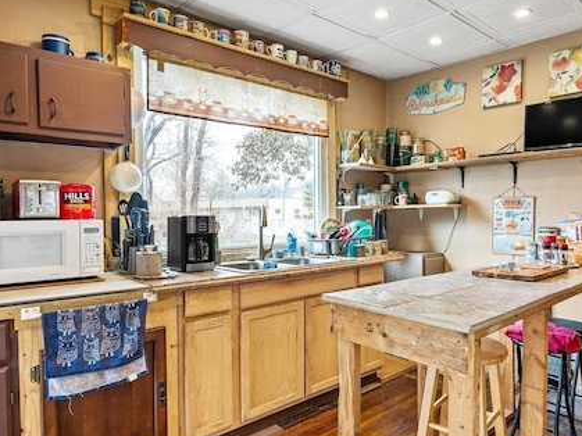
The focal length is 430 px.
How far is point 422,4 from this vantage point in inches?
99.4

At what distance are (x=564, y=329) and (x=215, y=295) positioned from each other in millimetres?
1876

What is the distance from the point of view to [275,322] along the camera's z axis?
259cm

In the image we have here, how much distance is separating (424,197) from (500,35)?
4.76 ft

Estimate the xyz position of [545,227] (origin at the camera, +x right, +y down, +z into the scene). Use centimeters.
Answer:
(184, 7, 293)

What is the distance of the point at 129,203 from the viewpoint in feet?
8.28

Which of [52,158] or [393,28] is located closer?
[52,158]

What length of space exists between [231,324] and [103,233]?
2.71ft

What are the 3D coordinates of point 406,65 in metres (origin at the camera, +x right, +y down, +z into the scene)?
(1.01, -1.33, 3.63)

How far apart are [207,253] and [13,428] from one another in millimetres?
1153

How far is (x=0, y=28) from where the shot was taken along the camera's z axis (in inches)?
88.3

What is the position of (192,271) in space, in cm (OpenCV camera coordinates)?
(-55, 30, 248)

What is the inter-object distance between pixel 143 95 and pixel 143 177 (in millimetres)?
487

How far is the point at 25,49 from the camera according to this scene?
2062mm

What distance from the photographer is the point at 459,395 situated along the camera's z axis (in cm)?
125

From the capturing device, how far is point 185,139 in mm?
2923

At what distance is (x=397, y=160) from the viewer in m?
3.82

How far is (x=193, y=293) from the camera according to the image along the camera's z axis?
2247mm

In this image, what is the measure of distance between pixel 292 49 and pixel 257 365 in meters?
2.27

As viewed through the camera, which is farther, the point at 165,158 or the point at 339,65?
the point at 339,65

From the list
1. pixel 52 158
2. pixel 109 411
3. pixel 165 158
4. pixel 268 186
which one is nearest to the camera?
pixel 109 411

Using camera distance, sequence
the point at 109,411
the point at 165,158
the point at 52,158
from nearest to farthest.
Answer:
the point at 109,411, the point at 52,158, the point at 165,158

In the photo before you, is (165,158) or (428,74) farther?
(428,74)
